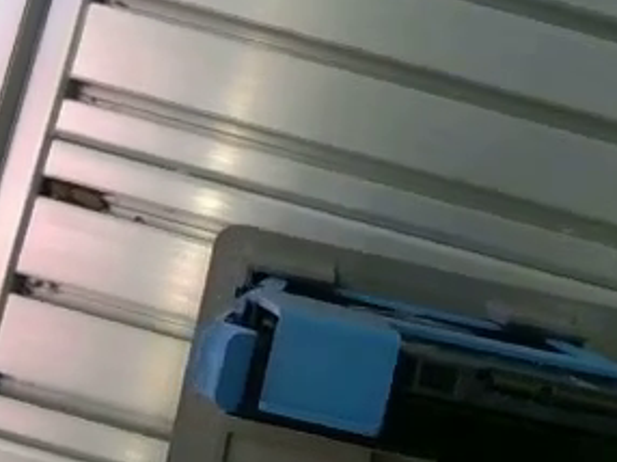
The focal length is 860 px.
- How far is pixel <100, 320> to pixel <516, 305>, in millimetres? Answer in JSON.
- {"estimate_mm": 162}
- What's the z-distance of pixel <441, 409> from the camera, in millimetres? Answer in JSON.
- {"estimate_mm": 183}
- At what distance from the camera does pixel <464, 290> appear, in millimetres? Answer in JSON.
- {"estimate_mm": 331}
